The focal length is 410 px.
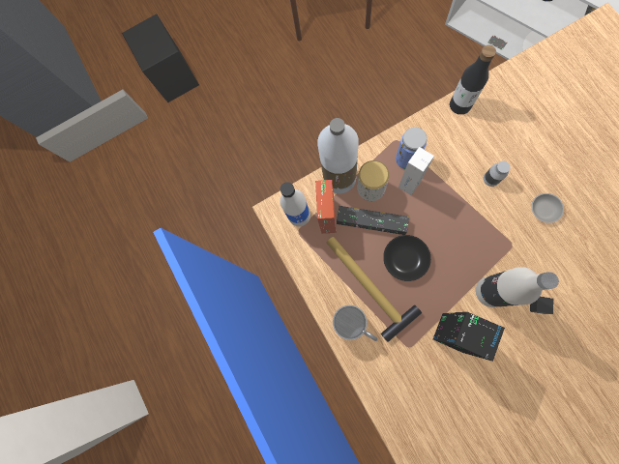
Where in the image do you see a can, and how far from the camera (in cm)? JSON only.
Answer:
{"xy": [372, 180], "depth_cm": 98.9}

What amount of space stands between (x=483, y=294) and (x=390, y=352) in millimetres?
261

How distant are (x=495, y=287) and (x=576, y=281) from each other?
28.1 centimetres

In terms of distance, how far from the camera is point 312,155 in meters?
2.137

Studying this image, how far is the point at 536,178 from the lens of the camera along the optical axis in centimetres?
106.8

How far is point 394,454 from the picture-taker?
3.157 feet

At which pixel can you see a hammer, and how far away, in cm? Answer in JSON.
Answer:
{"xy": [376, 294], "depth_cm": 101.5}

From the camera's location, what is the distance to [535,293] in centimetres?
79.0

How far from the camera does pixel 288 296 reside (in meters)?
1.996

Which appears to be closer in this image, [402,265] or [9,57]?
[402,265]

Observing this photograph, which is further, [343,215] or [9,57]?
[9,57]

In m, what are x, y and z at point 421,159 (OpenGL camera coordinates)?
(0.248, 0.160, -0.917)

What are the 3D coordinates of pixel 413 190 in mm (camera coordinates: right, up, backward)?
(264, 104, -1045)

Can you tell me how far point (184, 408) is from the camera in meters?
1.930

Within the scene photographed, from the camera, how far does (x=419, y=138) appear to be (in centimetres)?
97.3

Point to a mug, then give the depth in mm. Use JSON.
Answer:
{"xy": [351, 323], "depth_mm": 1029}

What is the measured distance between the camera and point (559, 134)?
3.565ft

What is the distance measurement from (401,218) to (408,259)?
105 millimetres

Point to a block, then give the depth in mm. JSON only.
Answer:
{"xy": [543, 305], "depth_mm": 967}

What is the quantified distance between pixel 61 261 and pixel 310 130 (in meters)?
1.466

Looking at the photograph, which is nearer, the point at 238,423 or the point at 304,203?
the point at 304,203
